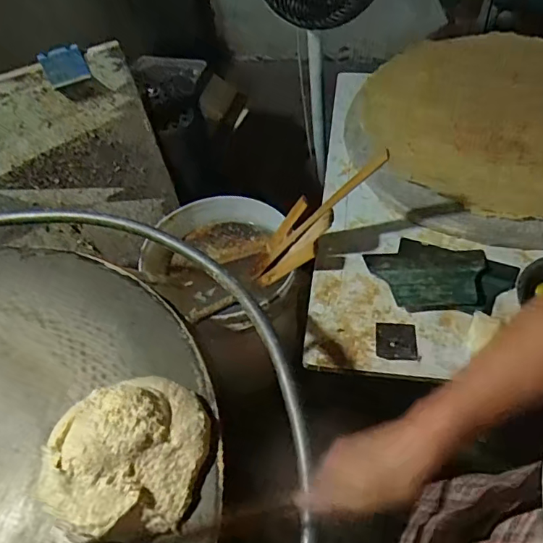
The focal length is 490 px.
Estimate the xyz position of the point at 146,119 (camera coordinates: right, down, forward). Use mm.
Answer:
(-240, -296, 956)

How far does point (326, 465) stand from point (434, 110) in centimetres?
85.7

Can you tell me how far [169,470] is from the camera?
471 millimetres

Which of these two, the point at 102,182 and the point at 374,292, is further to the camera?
the point at 102,182

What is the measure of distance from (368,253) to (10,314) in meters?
0.552

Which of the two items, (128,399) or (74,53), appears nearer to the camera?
(128,399)

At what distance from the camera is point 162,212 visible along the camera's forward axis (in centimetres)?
108.4

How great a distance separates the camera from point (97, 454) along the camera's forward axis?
0.459m

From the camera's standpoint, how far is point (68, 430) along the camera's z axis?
0.482 meters

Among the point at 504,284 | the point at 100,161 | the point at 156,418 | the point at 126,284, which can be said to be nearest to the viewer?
the point at 156,418

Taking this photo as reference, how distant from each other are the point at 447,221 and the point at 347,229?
0.178 meters

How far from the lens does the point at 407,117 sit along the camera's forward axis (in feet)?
3.371

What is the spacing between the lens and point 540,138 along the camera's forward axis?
968 millimetres

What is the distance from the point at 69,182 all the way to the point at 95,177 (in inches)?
1.92

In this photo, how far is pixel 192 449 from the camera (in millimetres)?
481

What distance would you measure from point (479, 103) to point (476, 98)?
0.73 inches

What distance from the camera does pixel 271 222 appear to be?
975 mm

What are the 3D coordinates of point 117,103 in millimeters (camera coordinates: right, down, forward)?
(-282, -311, 911)

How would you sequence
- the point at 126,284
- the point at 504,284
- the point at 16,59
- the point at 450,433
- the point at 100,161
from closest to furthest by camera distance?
the point at 450,433 < the point at 126,284 < the point at 504,284 < the point at 100,161 < the point at 16,59

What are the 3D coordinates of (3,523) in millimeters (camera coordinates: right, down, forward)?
(-246, 232, 479)

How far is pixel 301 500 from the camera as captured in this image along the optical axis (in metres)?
0.431

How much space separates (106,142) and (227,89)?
635 mm

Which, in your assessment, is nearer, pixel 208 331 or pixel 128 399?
pixel 128 399
